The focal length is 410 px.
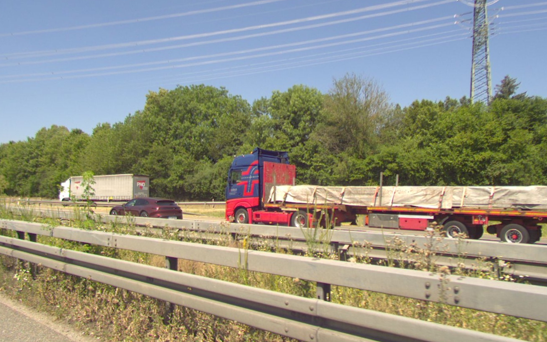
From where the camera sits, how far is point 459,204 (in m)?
14.8

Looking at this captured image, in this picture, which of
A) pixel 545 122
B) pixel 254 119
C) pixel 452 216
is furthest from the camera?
pixel 254 119

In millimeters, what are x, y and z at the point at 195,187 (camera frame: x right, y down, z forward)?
(-10713, 2115, 56798)

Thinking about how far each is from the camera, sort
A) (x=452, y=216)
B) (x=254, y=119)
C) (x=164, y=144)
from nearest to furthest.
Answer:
(x=452, y=216) → (x=254, y=119) → (x=164, y=144)

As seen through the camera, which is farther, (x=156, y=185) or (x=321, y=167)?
(x=156, y=185)

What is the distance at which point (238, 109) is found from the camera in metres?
69.5

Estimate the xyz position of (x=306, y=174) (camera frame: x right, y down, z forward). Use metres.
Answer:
(1.54, 0.17, 19.68)

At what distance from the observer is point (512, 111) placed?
41.2 m

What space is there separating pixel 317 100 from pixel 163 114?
1097 inches

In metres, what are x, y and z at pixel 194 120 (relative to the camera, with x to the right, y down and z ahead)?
(-12.08, -7.51, 63.02)

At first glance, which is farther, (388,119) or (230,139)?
(230,139)

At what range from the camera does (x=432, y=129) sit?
143ft

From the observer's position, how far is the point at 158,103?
225 feet

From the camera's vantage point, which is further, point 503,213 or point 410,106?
point 410,106

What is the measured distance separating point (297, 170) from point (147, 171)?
46.2m

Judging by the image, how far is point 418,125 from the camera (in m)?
46.1

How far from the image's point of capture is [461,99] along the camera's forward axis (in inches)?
1797

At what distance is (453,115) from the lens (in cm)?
4334

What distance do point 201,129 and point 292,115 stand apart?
47.4ft

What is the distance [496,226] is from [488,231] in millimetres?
1269

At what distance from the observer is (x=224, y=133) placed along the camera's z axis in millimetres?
62064

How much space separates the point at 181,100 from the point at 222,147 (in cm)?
962

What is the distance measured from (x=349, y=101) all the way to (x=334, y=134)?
4.15m
